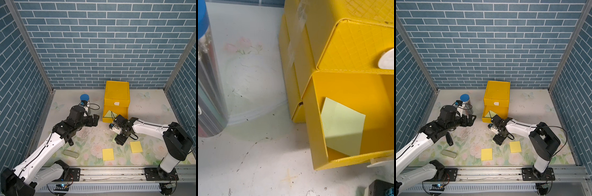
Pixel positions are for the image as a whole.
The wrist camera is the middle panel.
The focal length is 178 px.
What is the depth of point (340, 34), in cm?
18.5
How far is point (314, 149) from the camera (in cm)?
25.2
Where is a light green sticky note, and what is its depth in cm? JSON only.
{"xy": [341, 127], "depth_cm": 29.4}
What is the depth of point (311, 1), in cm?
22.5
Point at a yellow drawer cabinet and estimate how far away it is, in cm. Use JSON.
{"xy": [367, 1], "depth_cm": 20.2}
